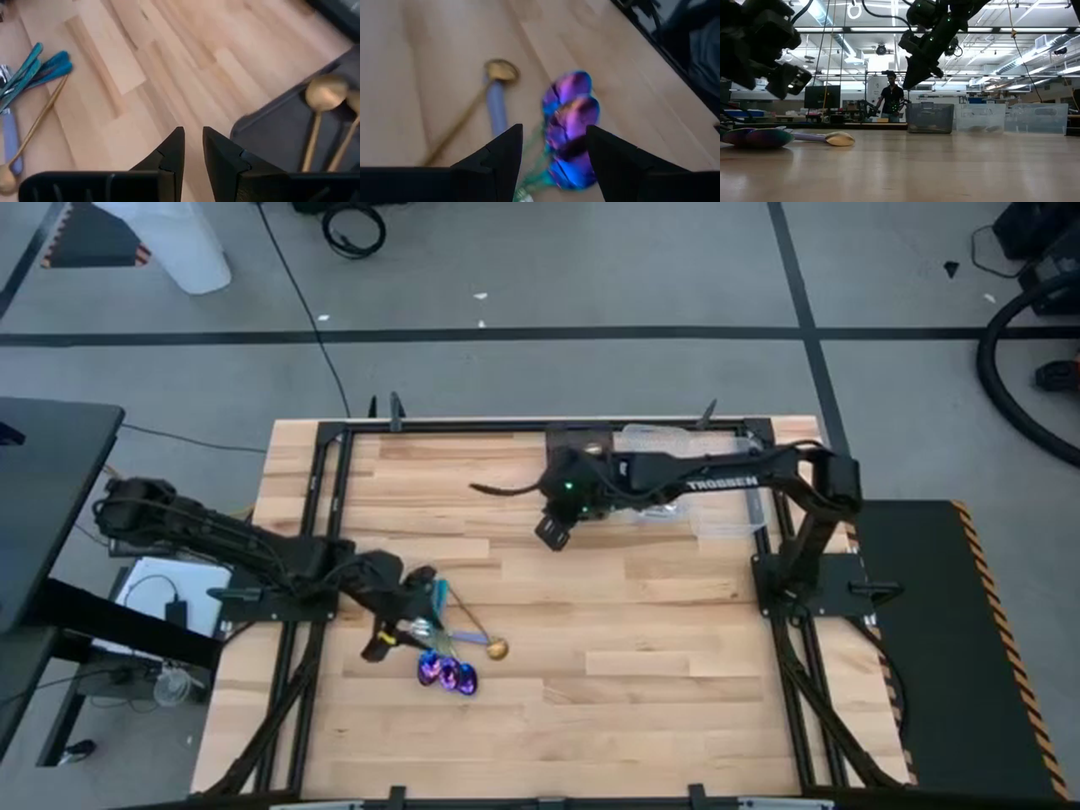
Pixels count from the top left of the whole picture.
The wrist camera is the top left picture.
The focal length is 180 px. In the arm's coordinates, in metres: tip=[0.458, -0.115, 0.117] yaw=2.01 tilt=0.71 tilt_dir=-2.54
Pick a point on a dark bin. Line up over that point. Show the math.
Dark bin: at (275, 140)
Spot straight below the gripper: (201, 150)
Gap right in the image ≈ 0.086 m
Gap up in the image ≈ 0.011 m
Image right, in the arm's axes = (cos(yaw), sin(yaw)) = (cos(2.01), sin(2.01)) = (-0.425, 0.905)
Image up, in the arm's axes = (-sin(yaw), cos(yaw)) = (-0.905, -0.425)
Move = gap right × image right + gap up × image up = 0.086 × (-0.425, 0.905) + 0.011 × (-0.905, -0.425) = (-0.047, 0.073) m
Target = tip + move = (0.458, -0.115) + (-0.047, 0.073) = (0.411, -0.042) m
Length of the move = √((-0.047)² + 0.073²) = 0.087 m
Lined up to begin with (within 0.02 m)? 0.087 ≥ 0.02, so no
